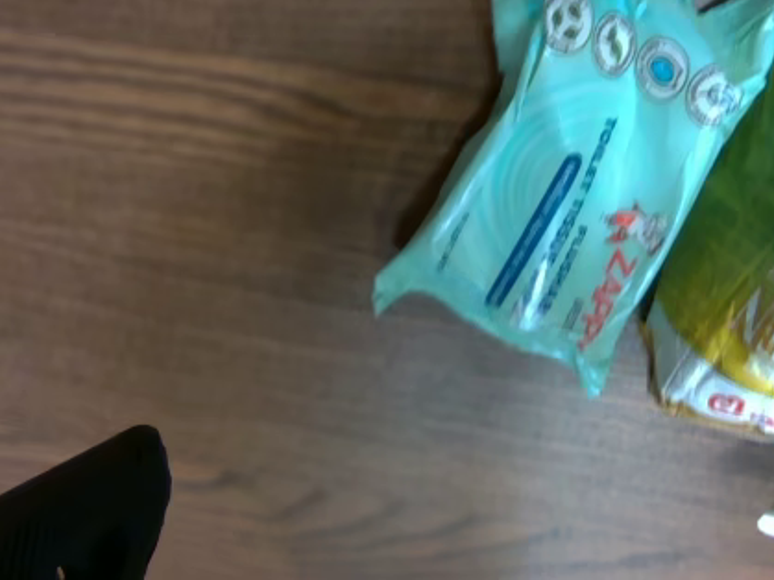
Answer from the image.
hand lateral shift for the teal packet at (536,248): right: 1.8 centimetres
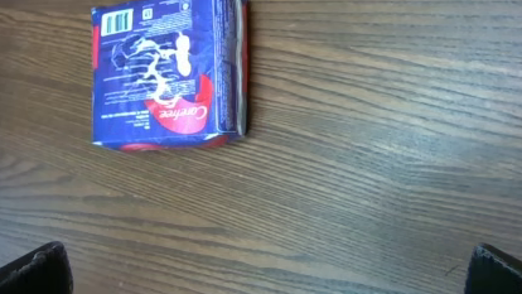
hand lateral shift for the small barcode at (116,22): left: 12.2 centimetres
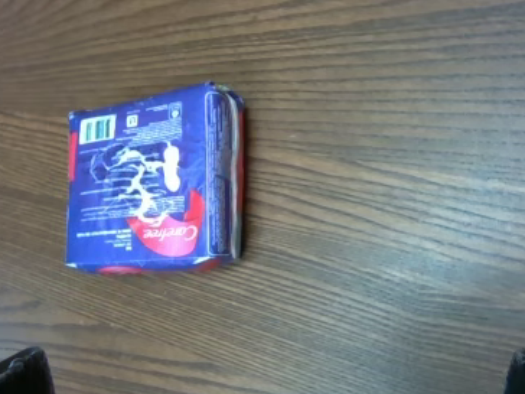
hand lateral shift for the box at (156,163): left: 8.1 centimetres
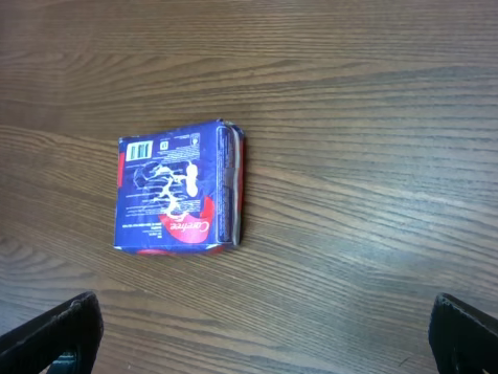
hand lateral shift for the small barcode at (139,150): left: 12.8 centimetres
